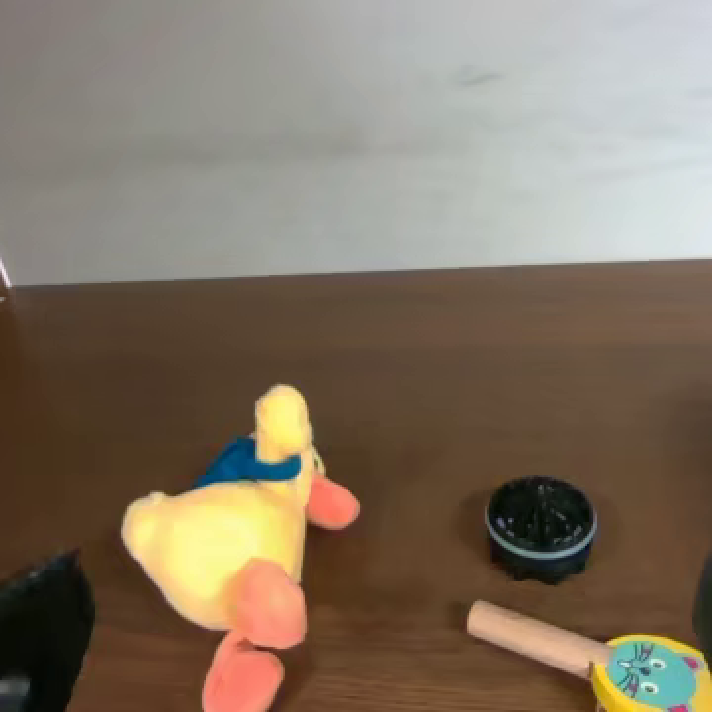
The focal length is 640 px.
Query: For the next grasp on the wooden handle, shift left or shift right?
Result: right
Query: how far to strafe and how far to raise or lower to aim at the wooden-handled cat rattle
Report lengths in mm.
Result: right 92 mm and down 138 mm
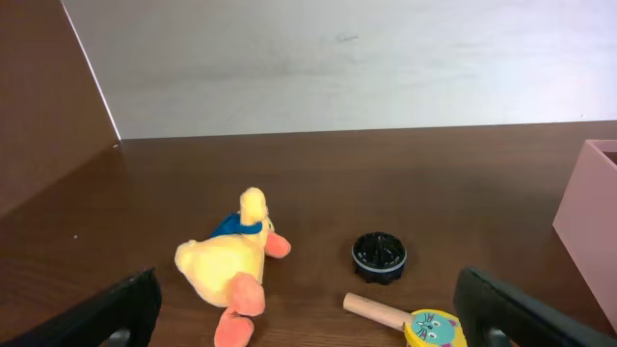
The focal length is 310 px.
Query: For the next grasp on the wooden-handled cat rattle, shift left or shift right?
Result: right
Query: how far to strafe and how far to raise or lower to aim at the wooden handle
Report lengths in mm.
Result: right 60 mm and down 145 mm
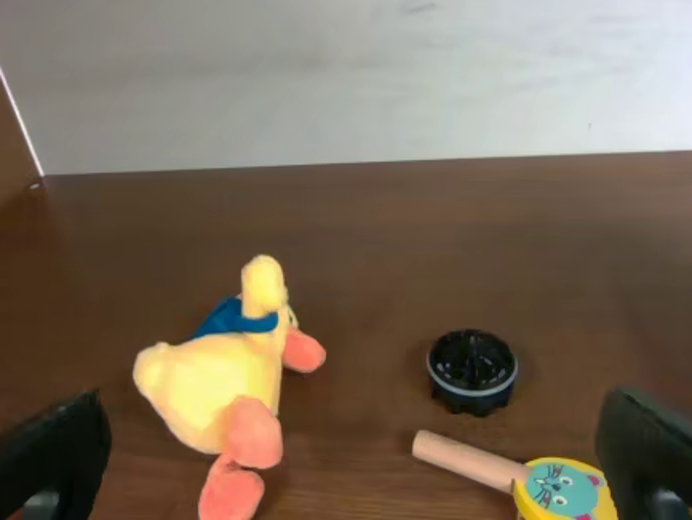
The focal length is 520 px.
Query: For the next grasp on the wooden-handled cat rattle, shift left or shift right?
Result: right
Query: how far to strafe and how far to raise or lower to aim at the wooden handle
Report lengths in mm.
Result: right 65 mm and down 144 mm
